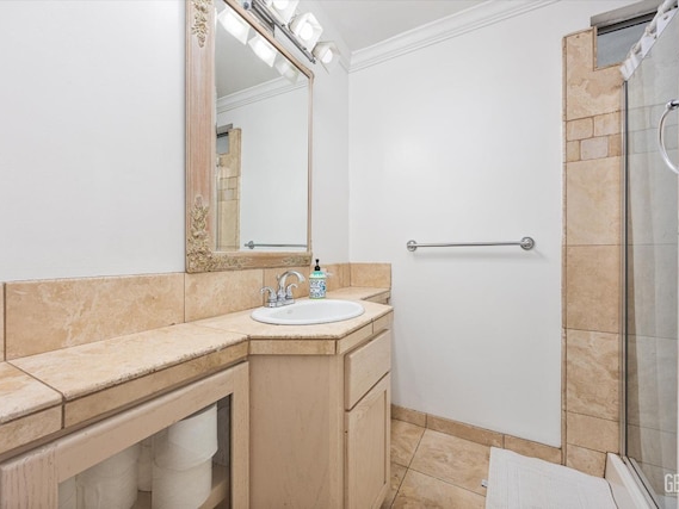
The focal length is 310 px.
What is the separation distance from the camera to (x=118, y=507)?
586 millimetres

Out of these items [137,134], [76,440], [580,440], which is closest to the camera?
[76,440]

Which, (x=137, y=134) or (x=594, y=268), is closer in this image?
(x=137, y=134)

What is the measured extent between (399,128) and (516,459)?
1772 mm

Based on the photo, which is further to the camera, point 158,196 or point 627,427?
point 627,427

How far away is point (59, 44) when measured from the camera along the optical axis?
668 mm

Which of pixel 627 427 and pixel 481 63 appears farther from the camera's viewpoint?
pixel 481 63

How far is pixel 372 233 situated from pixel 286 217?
2.04 feet

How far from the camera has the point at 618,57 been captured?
4.46 ft

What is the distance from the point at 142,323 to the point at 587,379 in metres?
1.73

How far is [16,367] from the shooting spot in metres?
0.56

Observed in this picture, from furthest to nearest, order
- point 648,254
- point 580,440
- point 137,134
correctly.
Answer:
point 580,440
point 648,254
point 137,134

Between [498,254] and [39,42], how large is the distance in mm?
1741

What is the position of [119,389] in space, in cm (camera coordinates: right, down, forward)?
(-39, 24, 52)

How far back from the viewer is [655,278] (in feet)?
3.62

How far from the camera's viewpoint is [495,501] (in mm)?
1204

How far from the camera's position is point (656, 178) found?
1112 millimetres

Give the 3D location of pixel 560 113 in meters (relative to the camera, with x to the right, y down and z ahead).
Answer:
(0.99, -0.63, 1.41)

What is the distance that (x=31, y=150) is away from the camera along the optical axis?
0.63 metres

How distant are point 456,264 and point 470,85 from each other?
36.4 inches

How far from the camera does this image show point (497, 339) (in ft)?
5.05

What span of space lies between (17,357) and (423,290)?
1.58 m

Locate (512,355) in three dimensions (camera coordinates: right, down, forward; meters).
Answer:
(0.83, 0.49, 1.51)
